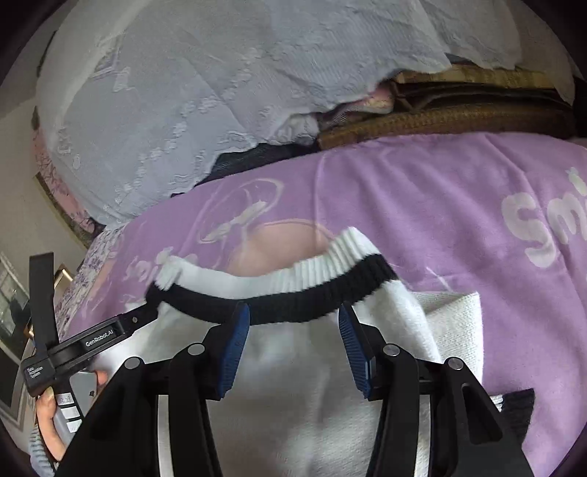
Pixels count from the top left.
Query: What's the camera's distance to the woven mats located at [459, 121]?
Result: 29.0 cm
Query: Depth-wise, the spot at pixel [330, 97] or the spot at pixel [434, 251]: which comes first?
Result: the spot at pixel [434, 251]
Query: is the spot at pixel [284, 85] behind the spot at pixel [355, 265] depth-wise
True or false?
Result: true
Query: Give me the difference in range between the spot at pixel [202, 68] and the spot at pixel [261, 219], the first being farther.
Result: 7.2 cm
